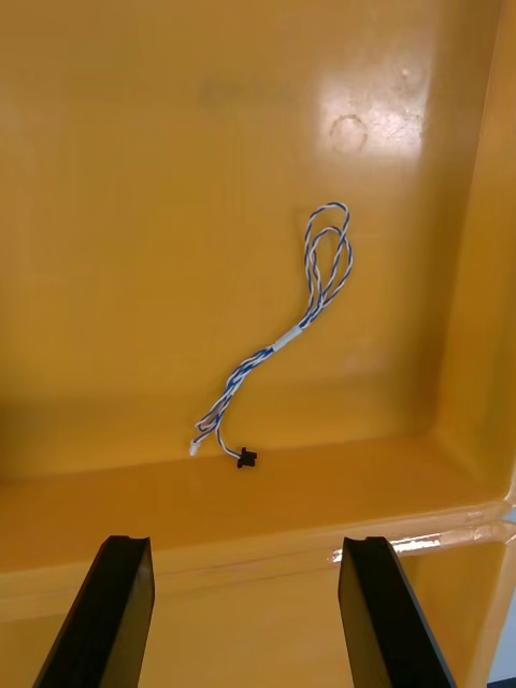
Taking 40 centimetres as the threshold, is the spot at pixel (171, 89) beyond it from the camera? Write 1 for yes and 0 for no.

0

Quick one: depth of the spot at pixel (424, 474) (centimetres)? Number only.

25.7

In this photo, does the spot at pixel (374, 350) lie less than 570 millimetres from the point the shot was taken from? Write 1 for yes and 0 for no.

1

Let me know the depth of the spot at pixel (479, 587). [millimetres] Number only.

279

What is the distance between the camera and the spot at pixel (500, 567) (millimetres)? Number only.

259

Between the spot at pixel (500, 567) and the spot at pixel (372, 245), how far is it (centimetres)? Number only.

21.3

